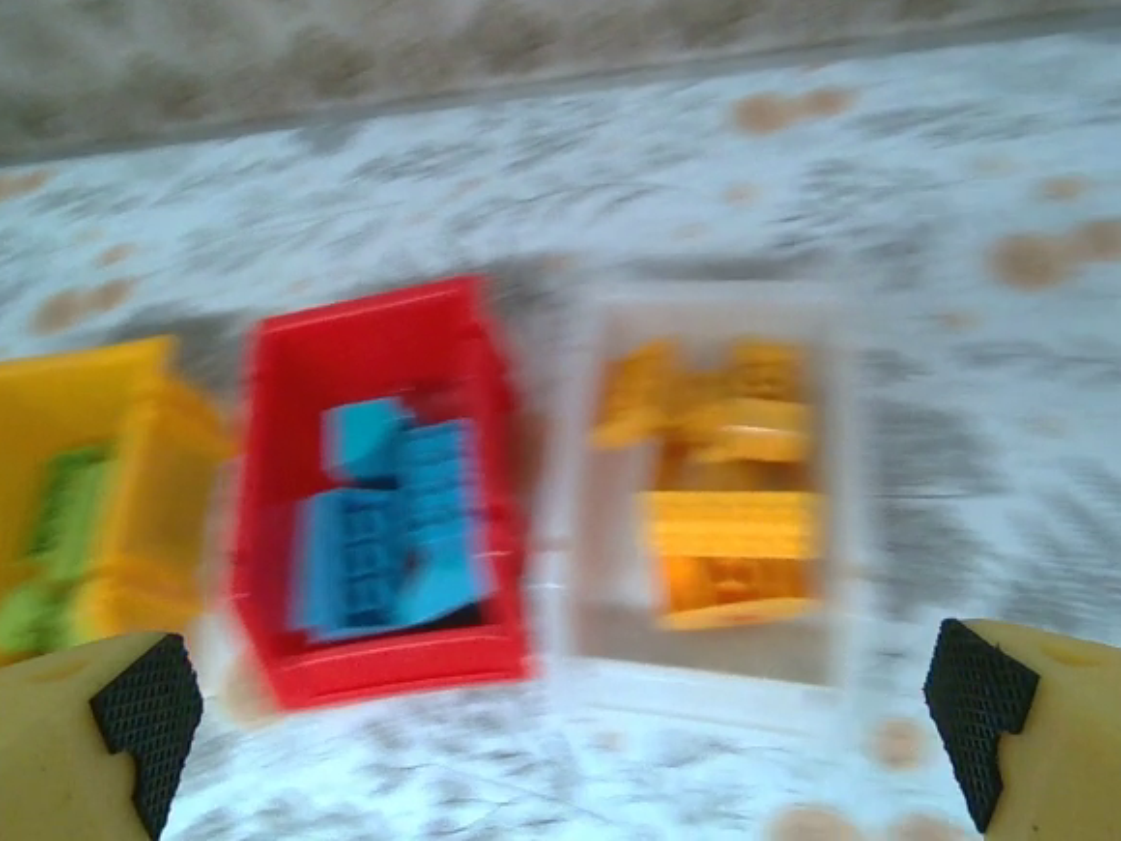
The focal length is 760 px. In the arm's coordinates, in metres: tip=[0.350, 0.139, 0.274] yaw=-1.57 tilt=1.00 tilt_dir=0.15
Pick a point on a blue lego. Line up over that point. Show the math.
Blue lego: pixel (364, 430)
Where the gripper would land: (703, 776)
Offset right in the picture ≈ -0.139 m
Offset up in the picture ≈ 0.148 m
Picture right, in the arm's axes = (cos(yaw), sin(yaw)) = (cos(-1.57), sin(-1.57)) = (0.001, -1.000)
Picture up, in the arm's axes = (-sin(yaw), cos(yaw)) = (1.000, 0.001)
Move = offset right × picture right + offset up × picture up = -0.139 × (0.001, -1.000) + 0.148 × (1.000, 0.001) = (0.148, 0.139) m
Goal = tip + move = (0.350, 0.139) + (0.148, 0.139) = (0.498, 0.278) m
Distance to move = √(0.148² + 0.139²) = 0.203 m
Lined up already (within 0.02 m)? 0.203 ≥ 0.02, so no
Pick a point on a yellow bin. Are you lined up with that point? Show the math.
Yellow bin: pixel (118, 395)
Where the gripper would land: (703, 776)
Offset right in the picture ≈ -0.296 m
Offset up in the picture ≈ 0.192 m
Picture right, in the arm's axes = (cos(yaw), sin(yaw)) = (cos(-1.57), sin(-1.57)) = (0.001, -1.000)
Picture up, in the arm's axes = (-sin(yaw), cos(yaw)) = (1.000, 0.001)
Move = offset right × picture right + offset up × picture up = -0.296 × (0.001, -1.000) + 0.192 × (1.000, 0.001) = (0.192, 0.296) m
Goal = tip + move = (0.350, 0.139) + (0.192, 0.296) = (0.542, 0.435) m
Distance to move = √(0.192² + 0.296²) = 0.353 m
Lined up (within 0.02 m)? 0.353 ≥ 0.02, so no
